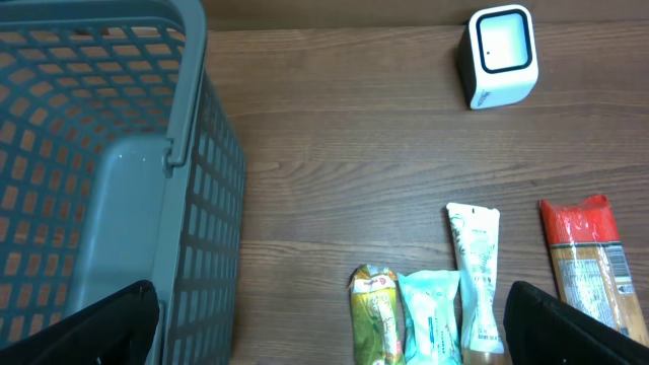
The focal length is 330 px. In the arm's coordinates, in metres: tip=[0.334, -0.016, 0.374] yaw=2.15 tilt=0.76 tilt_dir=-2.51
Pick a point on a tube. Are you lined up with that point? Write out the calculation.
Tube: at (474, 219)
Going straight down, the gripper lands at: (338, 289)
Error right in the image ≈ 0.187 m
Error up in the image ≈ 0.093 m
Image right, in the arm's axes = (cos(yaw), sin(yaw)) = (cos(2.15), sin(2.15)) = (-0.547, 0.837)
Image up, in the arm's axes = (-sin(yaw), cos(yaw)) = (-0.837, -0.547)
Move = error right * image right + error up * image up = 0.187 * (-0.547, 0.837) + 0.093 * (-0.837, -0.547) = (-0.180, 0.106) m
Target = tip + move = (0.334, -0.016) + (-0.180, 0.106) = (0.154, 0.090) m
Length of the move = sqrt((-0.180)^2 + 0.106^2) = 0.209 m
Lined up (within 0.02 m)? 0.209 >= 0.02, so no
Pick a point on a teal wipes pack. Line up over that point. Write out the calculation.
Teal wipes pack: at (429, 287)
Going straight down, the gripper lands at: (338, 289)
Error right in the image ≈ 0.119 m
Error up in the image ≈ 0.003 m
Image right, in the arm's axes = (cos(yaw), sin(yaw)) = (cos(2.15), sin(2.15)) = (-0.547, 0.837)
Image up, in the arm's axes = (-sin(yaw), cos(yaw)) = (-0.837, -0.547)
Move = error right * image right + error up * image up = 0.119 * (-0.547, 0.837) + 0.003 * (-0.837, -0.547) = (-0.068, 0.098) m
Target = tip + move = (0.334, -0.016) + (-0.068, 0.098) = (0.266, 0.082) m
Length of the move = sqrt((-0.068)^2 + 0.098^2) = 0.119 m
Lined up to begin with (within 0.02 m)? 0.119 >= 0.02, so no
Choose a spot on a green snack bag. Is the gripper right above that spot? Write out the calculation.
Green snack bag: at (372, 285)
Going straight down, the gripper lands at: (338, 289)
Error right in the image ≈ 0.044 m
Error up in the image ≈ 0.005 m
Image right, in the arm's axes = (cos(yaw), sin(yaw)) = (cos(2.15), sin(2.15)) = (-0.547, 0.837)
Image up, in the arm's axes = (-sin(yaw), cos(yaw)) = (-0.837, -0.547)
Move = error right * image right + error up * image up = 0.044 * (-0.547, 0.837) + 0.005 * (-0.837, -0.547) = (-0.028, 0.034) m
Target = tip + move = (0.334, -0.016) + (-0.028, 0.034) = (0.306, 0.018) m
Length of the move = sqrt((-0.028)^2 + 0.034^2) = 0.044 m
Lined up (within 0.02 m)? 0.044 >= 0.02, so no
